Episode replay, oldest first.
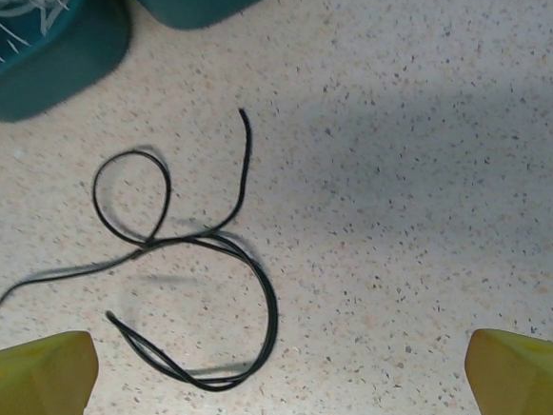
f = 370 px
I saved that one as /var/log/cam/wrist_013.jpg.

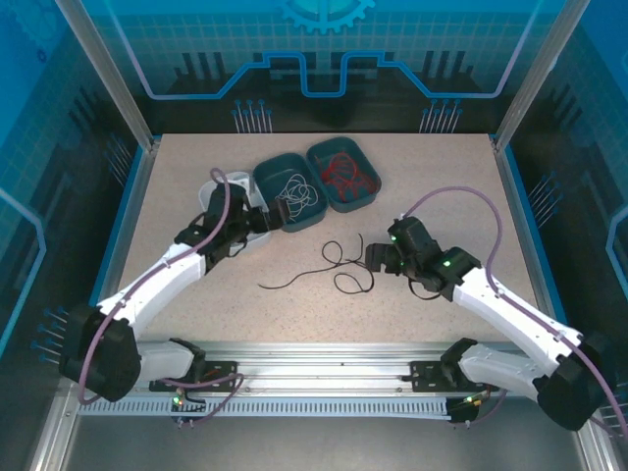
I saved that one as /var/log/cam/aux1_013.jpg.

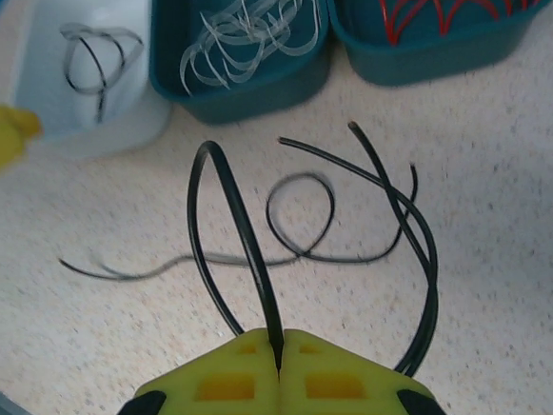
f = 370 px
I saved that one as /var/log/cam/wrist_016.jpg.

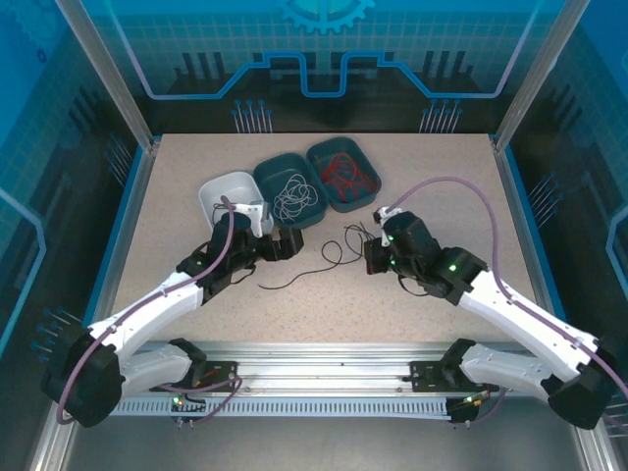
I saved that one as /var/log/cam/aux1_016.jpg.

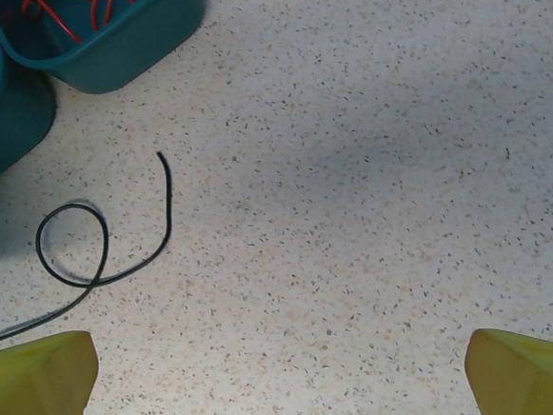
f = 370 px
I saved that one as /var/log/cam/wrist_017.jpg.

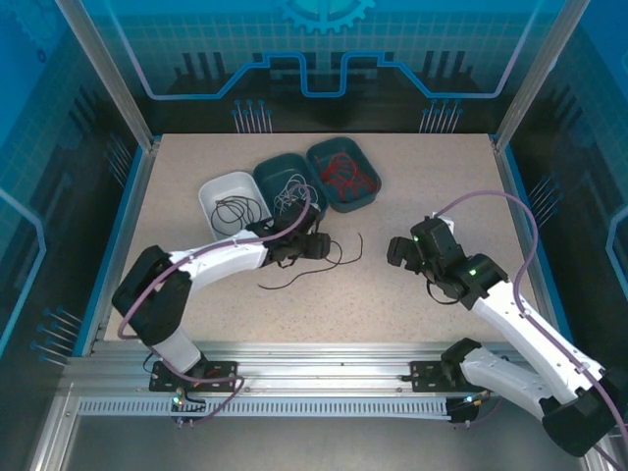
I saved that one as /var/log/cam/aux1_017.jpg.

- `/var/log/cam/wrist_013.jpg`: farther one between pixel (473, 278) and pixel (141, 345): Pixel (141, 345)
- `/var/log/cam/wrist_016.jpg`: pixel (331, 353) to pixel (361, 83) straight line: 31.3 centimeters
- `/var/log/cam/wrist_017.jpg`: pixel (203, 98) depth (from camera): 30.8 centimeters
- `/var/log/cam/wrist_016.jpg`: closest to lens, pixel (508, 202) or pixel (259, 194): Pixel (508, 202)
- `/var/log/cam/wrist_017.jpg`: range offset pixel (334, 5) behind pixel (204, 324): 4.0 centimeters
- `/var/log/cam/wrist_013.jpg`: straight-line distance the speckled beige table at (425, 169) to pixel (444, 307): 8.4 centimeters
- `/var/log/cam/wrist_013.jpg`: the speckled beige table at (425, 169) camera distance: 23.3 centimeters
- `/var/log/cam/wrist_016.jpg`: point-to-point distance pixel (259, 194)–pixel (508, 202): 19.8 centimeters
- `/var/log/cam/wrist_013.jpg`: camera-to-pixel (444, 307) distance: 21.4 centimeters
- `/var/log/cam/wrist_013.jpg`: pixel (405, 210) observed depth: 23.0 centimeters
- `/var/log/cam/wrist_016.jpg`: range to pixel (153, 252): 34.7 centimeters
